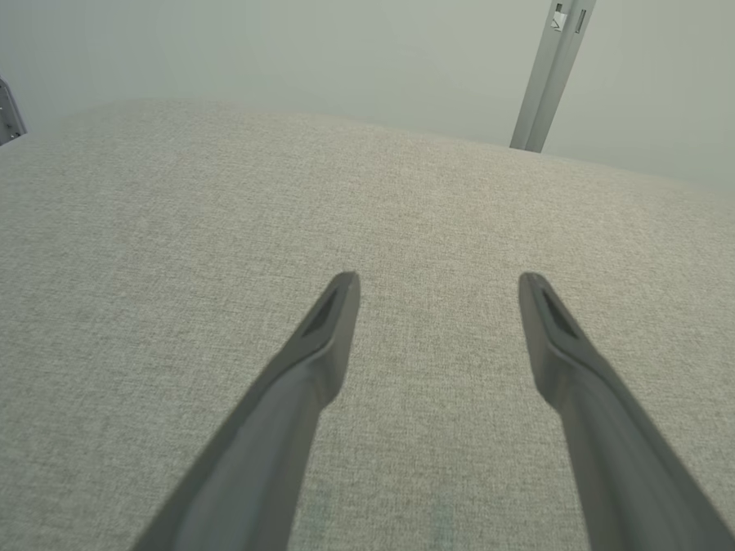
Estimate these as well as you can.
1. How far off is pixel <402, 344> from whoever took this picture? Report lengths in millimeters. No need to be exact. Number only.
206
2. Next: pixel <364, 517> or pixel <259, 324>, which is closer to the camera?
pixel <364, 517>
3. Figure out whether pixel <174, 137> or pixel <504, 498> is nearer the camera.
pixel <504, 498>
